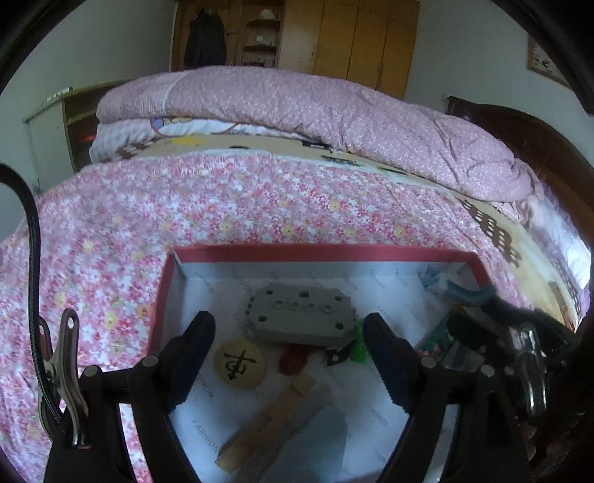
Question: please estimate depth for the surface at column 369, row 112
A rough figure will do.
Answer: roughly 52cm

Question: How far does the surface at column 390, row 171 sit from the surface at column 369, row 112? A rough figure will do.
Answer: roughly 20cm

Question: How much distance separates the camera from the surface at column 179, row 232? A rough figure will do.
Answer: roughly 20cm

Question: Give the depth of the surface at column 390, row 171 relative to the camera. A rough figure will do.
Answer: roughly 50cm

